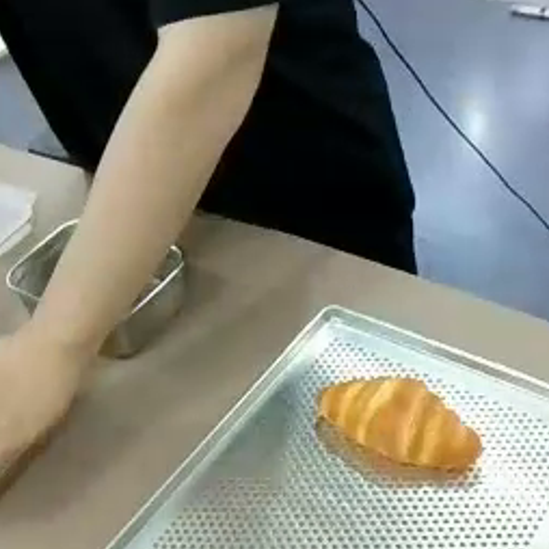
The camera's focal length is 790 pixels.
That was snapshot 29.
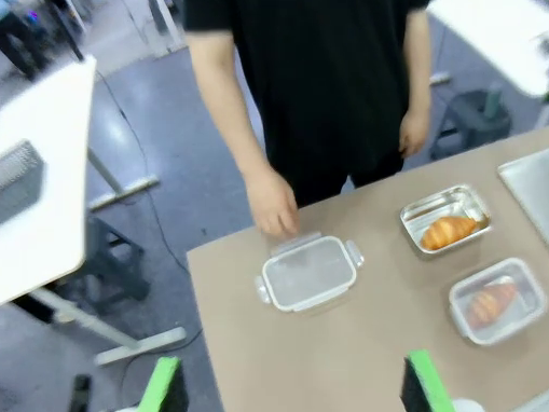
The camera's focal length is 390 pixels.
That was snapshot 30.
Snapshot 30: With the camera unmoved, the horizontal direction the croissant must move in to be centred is left.
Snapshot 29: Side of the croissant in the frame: right.
